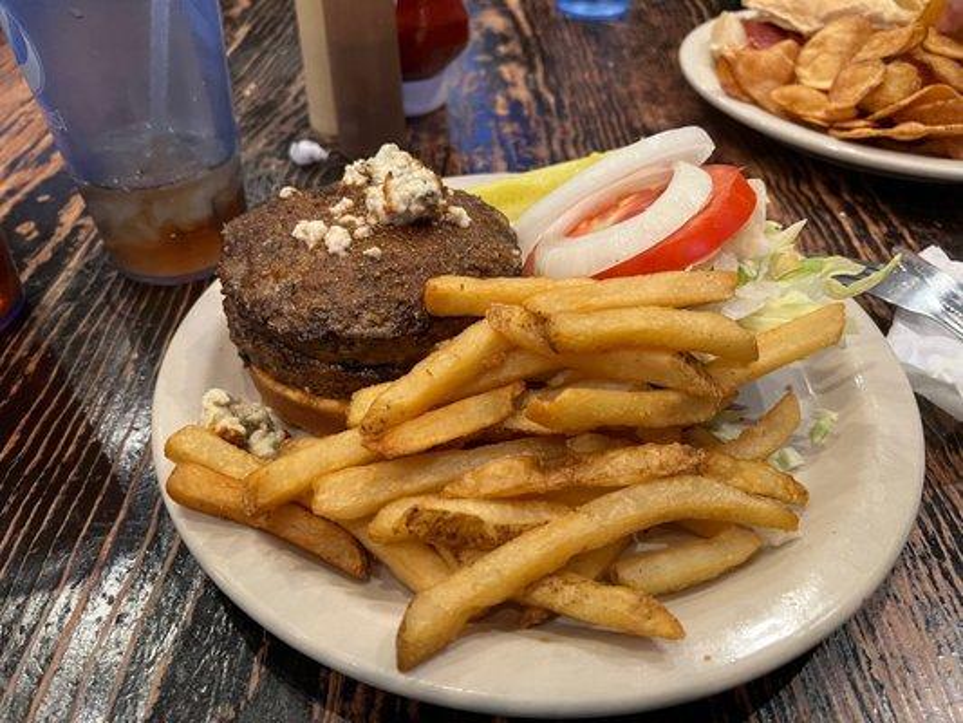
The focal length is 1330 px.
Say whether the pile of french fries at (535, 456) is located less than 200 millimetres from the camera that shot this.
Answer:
no
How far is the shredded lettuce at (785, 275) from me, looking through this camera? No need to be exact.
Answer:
About 547 millimetres from the camera.
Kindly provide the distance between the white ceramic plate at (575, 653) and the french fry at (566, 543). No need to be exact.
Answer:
I'd say 33 millimetres.
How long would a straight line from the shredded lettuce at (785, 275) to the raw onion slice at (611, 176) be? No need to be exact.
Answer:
Around 83 millimetres, point to point.
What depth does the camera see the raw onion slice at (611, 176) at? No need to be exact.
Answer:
Approximately 557 millimetres.
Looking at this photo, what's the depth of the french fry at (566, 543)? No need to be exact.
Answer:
Around 404 millimetres.
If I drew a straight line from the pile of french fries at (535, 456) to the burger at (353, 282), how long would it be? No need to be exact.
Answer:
I'd say 103 millimetres.
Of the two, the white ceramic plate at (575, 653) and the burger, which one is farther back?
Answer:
It's the burger.
